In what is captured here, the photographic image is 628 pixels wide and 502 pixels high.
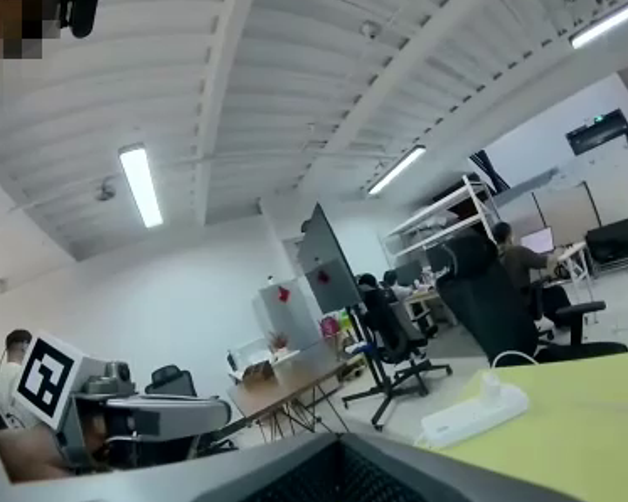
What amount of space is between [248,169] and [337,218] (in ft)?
5.547

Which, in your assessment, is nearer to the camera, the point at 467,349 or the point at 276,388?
the point at 276,388

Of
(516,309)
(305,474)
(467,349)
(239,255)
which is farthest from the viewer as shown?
(239,255)

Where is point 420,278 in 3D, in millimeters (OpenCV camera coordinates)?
(1434, 344, 3235)

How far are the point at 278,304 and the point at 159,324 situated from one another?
1.453 m

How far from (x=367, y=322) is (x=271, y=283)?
4.379 feet

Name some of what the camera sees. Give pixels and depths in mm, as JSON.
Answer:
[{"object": "strip", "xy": [472, 415], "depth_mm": 360}, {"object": "small white charger", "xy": [492, 384], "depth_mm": 353}]

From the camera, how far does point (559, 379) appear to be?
34.2cm

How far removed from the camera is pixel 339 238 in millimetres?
4045

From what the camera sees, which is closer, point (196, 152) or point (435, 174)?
point (196, 152)

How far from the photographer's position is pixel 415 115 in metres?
3.031

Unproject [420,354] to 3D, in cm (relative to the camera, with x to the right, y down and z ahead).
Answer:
(98.4, 94.0, 207.4)

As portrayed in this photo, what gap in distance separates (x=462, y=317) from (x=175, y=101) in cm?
233.3

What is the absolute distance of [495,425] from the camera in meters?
0.324

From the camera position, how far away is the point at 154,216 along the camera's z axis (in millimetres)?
2299

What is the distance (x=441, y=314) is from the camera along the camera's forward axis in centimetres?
344.9

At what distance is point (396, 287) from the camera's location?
11.350ft

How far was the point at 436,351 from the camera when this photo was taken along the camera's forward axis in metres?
2.635
